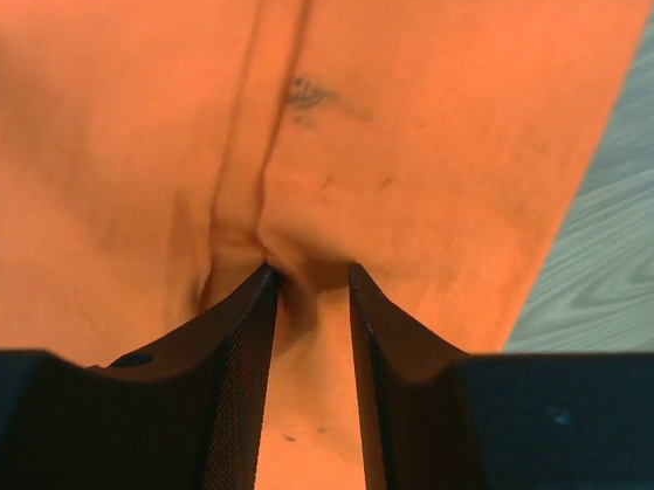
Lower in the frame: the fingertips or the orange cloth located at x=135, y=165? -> The fingertips
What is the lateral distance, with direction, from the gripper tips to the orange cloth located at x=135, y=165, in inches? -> Left 1.9 in
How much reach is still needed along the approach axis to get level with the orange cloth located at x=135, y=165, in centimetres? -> ~1.3 cm
